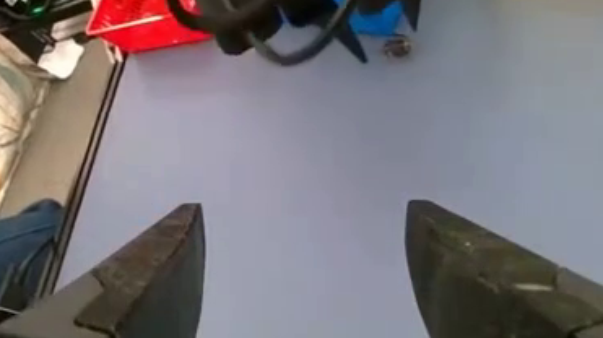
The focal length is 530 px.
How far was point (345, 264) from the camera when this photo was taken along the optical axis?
370 millimetres

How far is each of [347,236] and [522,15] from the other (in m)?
0.206

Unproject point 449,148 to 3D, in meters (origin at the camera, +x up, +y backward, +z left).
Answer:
(0.015, -0.373, -0.101)

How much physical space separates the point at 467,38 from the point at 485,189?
125mm

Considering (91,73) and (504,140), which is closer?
(504,140)

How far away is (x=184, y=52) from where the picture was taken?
1.816ft

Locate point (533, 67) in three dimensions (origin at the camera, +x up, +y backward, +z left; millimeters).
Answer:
(70, -372, -158)

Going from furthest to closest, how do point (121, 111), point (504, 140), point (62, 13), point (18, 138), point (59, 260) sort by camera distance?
point (18, 138) → point (62, 13) → point (121, 111) → point (59, 260) → point (504, 140)

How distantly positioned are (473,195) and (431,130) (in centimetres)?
5.8

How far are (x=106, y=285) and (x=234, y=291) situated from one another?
1.111ft

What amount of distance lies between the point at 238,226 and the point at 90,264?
161 mm

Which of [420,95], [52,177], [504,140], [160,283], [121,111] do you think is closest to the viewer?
[160,283]

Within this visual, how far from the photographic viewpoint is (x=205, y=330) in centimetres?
39.4

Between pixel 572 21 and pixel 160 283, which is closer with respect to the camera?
pixel 160 283

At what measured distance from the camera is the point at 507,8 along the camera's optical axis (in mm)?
401

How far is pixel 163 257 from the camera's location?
77 mm

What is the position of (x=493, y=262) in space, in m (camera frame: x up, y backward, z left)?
(-0.013, -0.079, -0.027)

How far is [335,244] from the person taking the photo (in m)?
0.379

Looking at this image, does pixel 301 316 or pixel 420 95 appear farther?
pixel 420 95

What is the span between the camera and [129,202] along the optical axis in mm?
492

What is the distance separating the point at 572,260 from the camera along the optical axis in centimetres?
31.2

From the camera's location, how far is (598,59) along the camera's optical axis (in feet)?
1.164

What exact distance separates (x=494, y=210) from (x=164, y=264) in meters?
0.300
